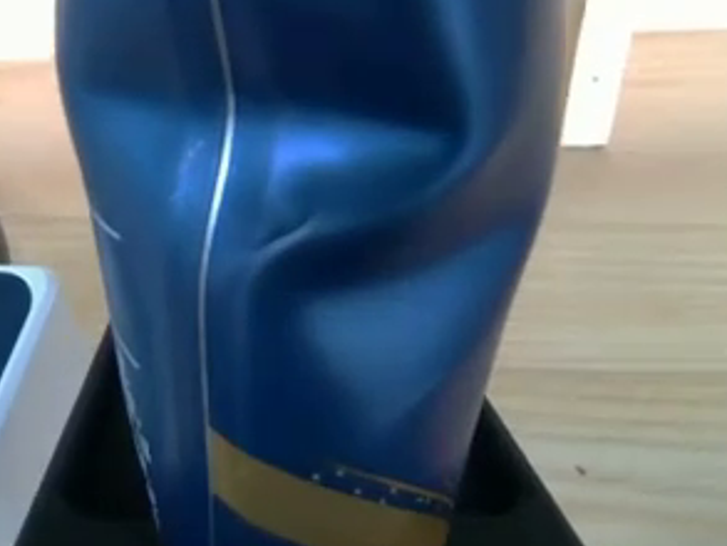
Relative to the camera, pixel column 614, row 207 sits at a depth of 301 millimetres.
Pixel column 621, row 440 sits 224 millimetres from the camera.
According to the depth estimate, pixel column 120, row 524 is 75 millimetres from the camera.
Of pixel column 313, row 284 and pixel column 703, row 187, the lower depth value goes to pixel column 313, row 284.
